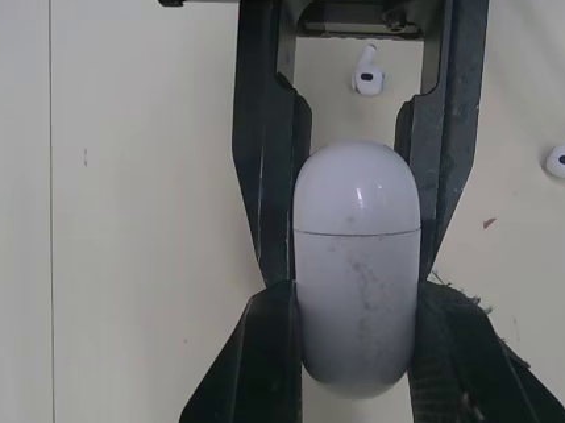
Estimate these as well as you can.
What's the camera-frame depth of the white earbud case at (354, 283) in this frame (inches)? Maybe 3.1 in.
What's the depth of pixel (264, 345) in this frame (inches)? Maybe 2.8 in.
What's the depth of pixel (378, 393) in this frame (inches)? Maybe 3.3 in.
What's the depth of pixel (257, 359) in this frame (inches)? Maybe 2.7 in.
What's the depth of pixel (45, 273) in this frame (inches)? Maybe 10.9 in.
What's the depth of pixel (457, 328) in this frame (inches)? Maybe 2.8 in.
